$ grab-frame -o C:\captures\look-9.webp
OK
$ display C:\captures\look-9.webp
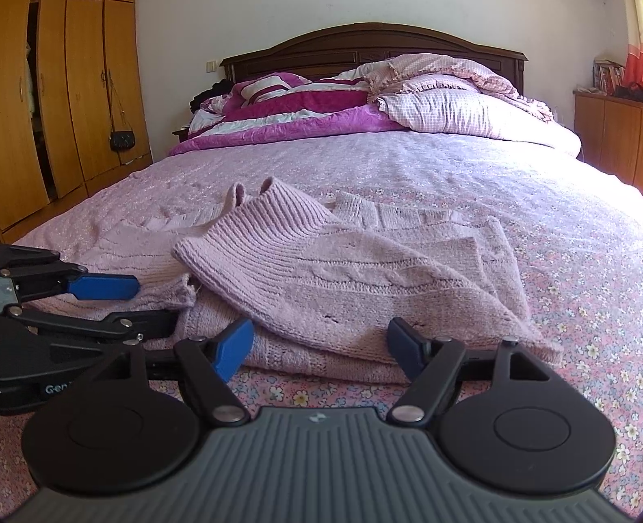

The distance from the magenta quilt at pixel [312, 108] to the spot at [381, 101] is 526 mm.
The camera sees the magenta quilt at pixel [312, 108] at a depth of 1415 mm.
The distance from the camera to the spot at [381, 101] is 1006 mm.
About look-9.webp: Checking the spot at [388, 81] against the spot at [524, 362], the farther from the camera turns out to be the spot at [388, 81].
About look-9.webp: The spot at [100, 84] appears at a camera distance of 1588 mm.
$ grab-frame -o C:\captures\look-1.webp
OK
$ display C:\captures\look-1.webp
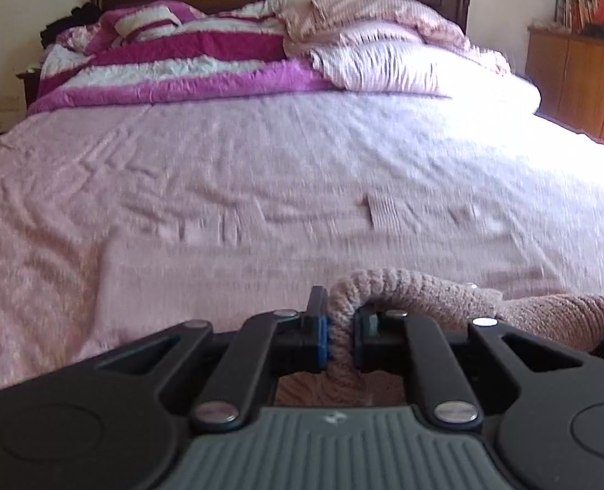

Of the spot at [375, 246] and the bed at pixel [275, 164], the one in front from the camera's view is the spot at [375, 246].
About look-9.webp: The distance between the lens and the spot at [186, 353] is 82 mm.
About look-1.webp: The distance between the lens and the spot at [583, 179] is 664 mm.
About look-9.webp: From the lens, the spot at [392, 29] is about 1480 mm away.
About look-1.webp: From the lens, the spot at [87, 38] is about 1591 mm away.
